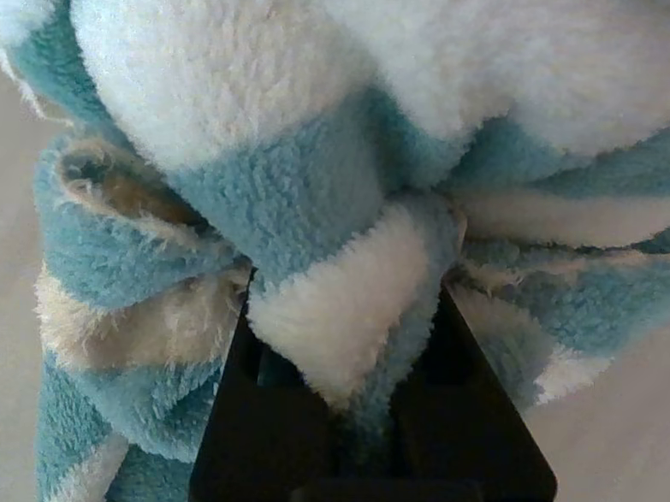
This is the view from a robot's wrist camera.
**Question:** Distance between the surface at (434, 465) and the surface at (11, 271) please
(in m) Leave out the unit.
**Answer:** 0.142

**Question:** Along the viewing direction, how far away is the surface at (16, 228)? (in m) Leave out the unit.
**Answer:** 0.159

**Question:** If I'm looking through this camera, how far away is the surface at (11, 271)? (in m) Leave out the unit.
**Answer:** 0.159

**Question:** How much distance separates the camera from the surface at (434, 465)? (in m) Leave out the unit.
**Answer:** 0.072

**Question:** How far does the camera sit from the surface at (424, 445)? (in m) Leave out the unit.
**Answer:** 0.074

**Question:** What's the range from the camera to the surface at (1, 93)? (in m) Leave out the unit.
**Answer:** 0.158

